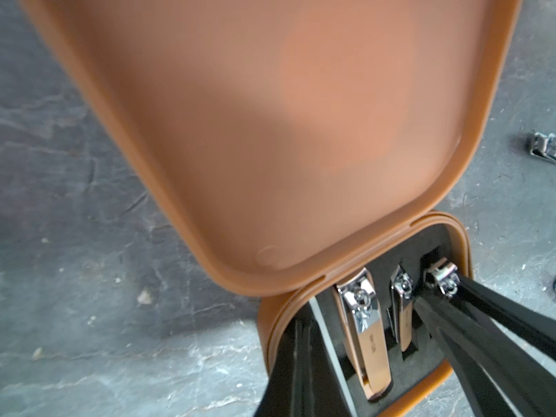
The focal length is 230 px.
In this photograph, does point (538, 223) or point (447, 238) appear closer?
point (447, 238)

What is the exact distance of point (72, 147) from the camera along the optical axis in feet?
0.238

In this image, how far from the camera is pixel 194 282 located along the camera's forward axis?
9.3cm

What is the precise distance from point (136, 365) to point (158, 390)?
0.050 feet

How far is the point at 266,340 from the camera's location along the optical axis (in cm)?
9.5

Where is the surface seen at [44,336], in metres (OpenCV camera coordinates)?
(-0.075, 0.039, 0.084)

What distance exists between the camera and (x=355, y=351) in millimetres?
112

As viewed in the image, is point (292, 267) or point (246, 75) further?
point (292, 267)

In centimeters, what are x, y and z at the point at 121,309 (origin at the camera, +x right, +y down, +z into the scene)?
(-5.5, 3.3, 8.9)

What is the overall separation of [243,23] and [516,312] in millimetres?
142

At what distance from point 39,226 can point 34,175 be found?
0.047ft

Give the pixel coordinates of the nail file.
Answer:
[321,324]

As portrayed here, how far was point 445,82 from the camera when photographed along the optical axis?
3.50 inches

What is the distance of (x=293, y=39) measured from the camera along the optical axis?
0.069 meters

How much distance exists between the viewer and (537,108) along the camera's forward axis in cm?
12.4

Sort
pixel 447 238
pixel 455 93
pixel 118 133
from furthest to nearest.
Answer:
pixel 447 238, pixel 455 93, pixel 118 133

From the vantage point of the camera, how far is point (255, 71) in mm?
70

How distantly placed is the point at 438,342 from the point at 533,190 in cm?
12.1
